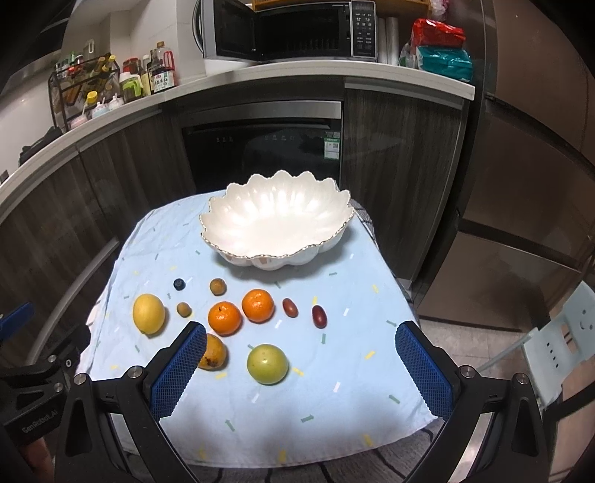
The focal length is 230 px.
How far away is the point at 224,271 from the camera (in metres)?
0.39

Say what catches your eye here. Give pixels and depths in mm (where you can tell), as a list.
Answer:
- lemon (149, 314): 271 mm
- green fruit (267, 363): 229 mm
- mango (211, 352)
- blue cloth (335, 389): 234 mm
- white scalloped bowl (277, 227): 461 mm

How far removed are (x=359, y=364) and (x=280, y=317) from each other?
0.413 feet

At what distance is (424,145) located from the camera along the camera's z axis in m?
0.49

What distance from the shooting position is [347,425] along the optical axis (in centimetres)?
20.1

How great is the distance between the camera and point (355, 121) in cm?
51.3

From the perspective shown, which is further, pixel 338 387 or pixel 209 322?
pixel 209 322

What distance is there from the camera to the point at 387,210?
666mm

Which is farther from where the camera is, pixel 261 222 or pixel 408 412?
pixel 261 222

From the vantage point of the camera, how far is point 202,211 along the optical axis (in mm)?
529

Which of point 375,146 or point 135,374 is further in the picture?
point 375,146

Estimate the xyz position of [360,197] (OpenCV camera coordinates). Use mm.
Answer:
(181, -181, 669)

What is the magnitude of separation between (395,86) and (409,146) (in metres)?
0.17

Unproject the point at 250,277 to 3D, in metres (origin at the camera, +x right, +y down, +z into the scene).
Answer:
(-0.083, 0.035, 0.373)

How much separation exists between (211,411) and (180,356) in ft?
0.68

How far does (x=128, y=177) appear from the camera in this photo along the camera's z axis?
0.56 meters

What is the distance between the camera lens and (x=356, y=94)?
18.12 inches
